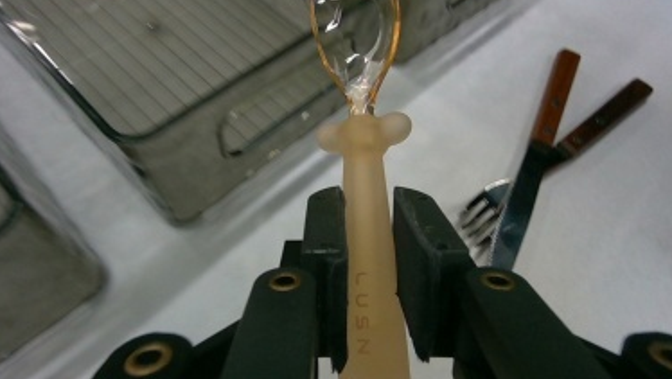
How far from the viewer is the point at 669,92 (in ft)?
0.940

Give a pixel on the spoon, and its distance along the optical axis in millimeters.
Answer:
(367, 246), 86 millimeters

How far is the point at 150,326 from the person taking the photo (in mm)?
170

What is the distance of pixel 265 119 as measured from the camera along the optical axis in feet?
0.583

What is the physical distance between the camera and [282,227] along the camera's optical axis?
0.657 feet

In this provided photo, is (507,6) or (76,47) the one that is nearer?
(76,47)

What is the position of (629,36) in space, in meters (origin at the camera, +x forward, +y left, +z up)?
(0.314, -0.238, 0.124)

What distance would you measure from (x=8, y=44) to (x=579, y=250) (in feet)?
1.157

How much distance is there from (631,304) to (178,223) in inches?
9.28

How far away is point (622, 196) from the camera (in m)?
0.235

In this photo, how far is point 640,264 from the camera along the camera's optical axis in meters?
0.213

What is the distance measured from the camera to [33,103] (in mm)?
217

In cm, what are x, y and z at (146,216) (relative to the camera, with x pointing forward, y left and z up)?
(19.4, 9.5, -1.4)

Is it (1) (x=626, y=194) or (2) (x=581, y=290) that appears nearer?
(2) (x=581, y=290)

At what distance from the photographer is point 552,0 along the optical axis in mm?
325

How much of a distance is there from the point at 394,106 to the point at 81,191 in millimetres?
183

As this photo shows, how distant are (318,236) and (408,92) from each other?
0.657 feet
